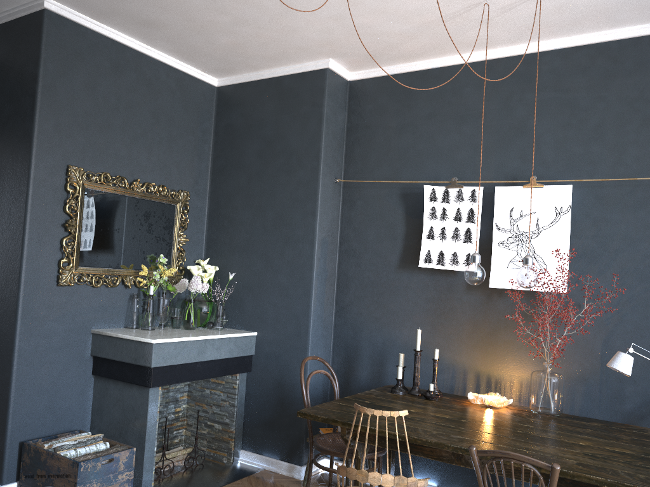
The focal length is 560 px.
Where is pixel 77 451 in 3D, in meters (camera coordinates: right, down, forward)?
(-1.42, 1.15, 3.24)

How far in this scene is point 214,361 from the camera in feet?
12.9

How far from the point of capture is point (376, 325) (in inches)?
160

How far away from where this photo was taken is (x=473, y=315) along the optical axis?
12.1 ft

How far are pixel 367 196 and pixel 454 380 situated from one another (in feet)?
4.76

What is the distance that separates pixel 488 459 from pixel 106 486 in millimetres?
2162

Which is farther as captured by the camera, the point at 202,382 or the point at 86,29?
the point at 202,382

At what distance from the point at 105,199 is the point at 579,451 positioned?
10.4 feet

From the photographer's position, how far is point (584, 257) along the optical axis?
337 centimetres

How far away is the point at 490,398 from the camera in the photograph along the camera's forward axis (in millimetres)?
3369

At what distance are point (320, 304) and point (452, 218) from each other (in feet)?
3.72

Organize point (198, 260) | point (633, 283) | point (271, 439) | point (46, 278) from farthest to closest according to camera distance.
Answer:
point (198, 260)
point (271, 439)
point (46, 278)
point (633, 283)

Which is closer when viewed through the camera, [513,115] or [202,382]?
[513,115]

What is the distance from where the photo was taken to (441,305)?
12.5 feet

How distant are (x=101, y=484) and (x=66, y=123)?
7.20 ft

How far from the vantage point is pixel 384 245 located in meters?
4.09

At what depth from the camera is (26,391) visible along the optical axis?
3406mm

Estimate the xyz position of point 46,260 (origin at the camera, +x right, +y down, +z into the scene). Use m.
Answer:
(-1.72, 0.05, 3.49)

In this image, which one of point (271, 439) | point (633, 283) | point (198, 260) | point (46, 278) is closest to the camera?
point (633, 283)

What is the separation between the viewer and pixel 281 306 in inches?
164

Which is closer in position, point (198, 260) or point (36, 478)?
point (36, 478)

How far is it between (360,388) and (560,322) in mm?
1471

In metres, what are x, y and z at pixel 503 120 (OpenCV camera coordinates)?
(1.17, -0.87, 3.69)
